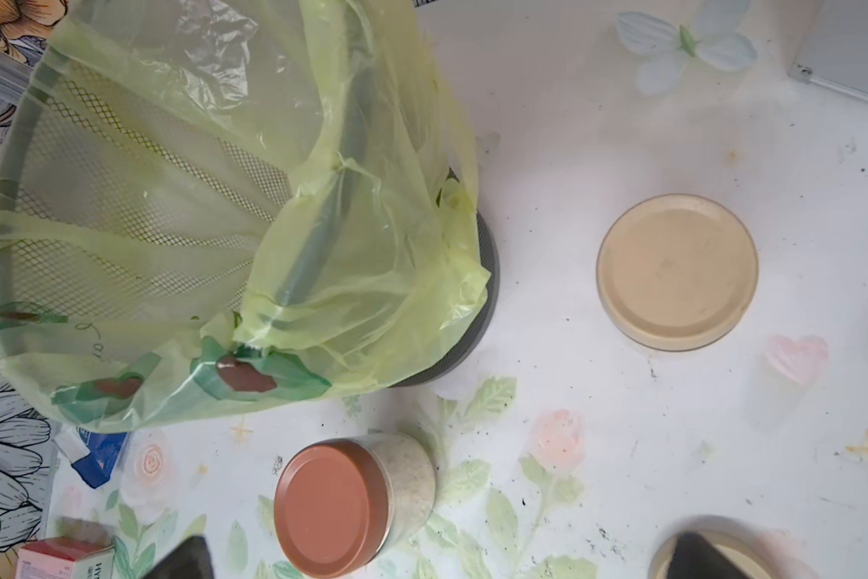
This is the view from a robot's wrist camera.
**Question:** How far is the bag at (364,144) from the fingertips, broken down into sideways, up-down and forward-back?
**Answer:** Left by 2.9 cm, up by 5.7 cm, forward by 10.6 cm

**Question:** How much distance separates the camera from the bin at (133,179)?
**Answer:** Approx. 31.7 cm

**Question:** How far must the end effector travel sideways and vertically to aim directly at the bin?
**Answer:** Left by 21.3 cm, up by 0.9 cm

